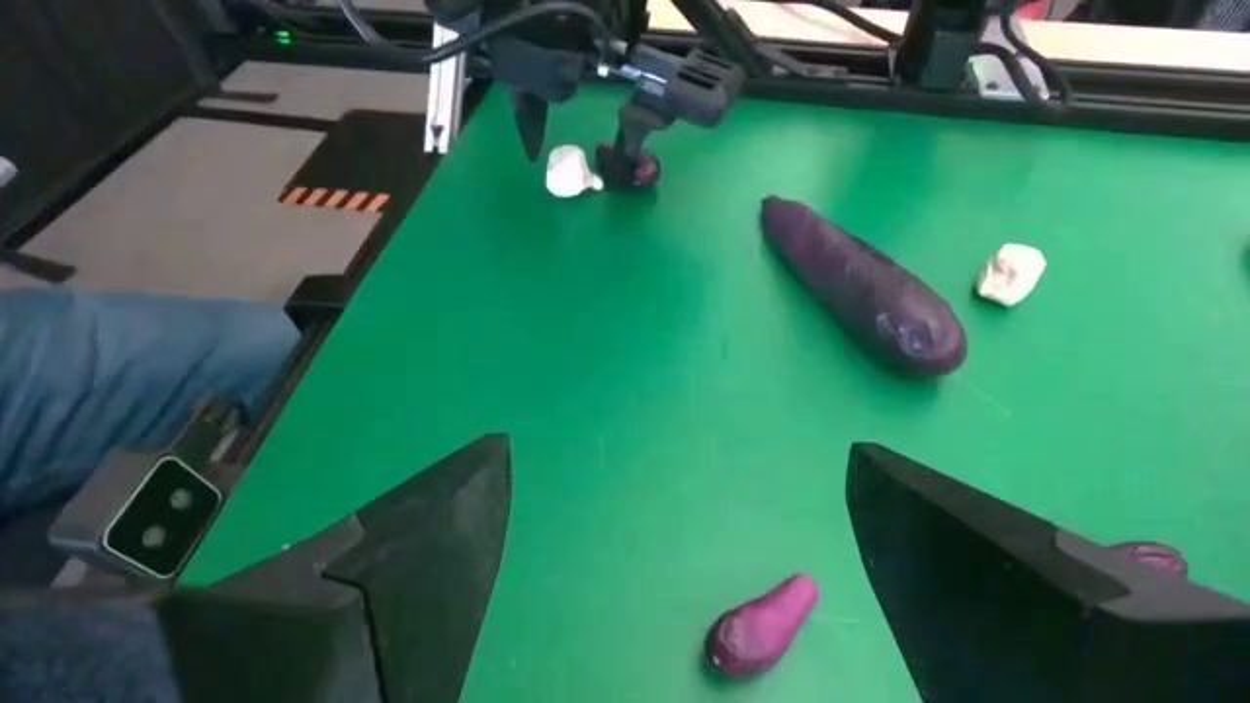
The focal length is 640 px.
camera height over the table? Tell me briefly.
The camera is at 10.9 in.
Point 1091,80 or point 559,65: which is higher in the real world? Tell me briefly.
It's point 559,65.
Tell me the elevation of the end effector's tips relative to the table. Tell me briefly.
The tips are 7.1 in up.
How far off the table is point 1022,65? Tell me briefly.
It's 1.1 in up.
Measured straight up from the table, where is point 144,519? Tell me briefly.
Its height is 1.4 in.
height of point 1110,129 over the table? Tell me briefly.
It's 0.0 in up.
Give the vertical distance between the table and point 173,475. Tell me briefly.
It's 1.4 in up.
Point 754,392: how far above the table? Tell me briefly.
Its height is 0.0 in.
